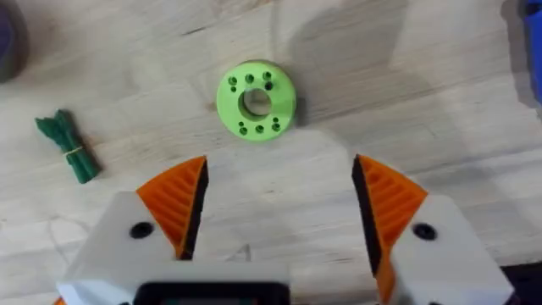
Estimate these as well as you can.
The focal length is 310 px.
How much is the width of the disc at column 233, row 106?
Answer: 87 millimetres
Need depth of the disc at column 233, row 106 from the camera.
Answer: 344 millimetres
